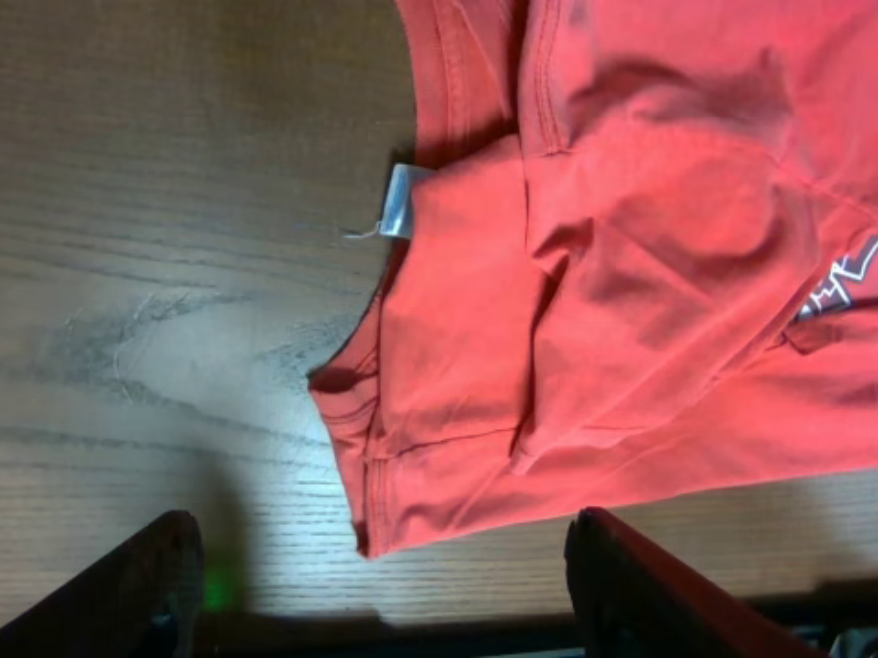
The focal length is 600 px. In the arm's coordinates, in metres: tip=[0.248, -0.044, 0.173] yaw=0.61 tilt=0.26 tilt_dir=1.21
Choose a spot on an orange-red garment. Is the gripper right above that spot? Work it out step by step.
Orange-red garment: at (697, 154)
Going straight down, the gripper lands at: (295, 281)
Offset right in the image ≈ 0.176 m
Offset up in the image ≈ 0.058 m
Image right, in the arm's axes = (cos(yaw), sin(yaw)) = (cos(0.61), sin(0.61)) = (0.820, 0.573)
Image up, in the arm's axes = (-sin(yaw), cos(yaw)) = (-0.573, 0.820)
Move = offset right × image right + offset up × image up = 0.176 × (0.820, 0.573) + 0.058 × (-0.573, 0.820) = (0.111, 0.148) m
New position = tip + move = (0.248, -0.044) + (0.111, 0.148) = (0.359, 0.104) m
Distance to move = √(0.111² + 0.148²) = 0.185 m
Lined up (within 0.02 m)? 0.185 ≥ 0.02, so no
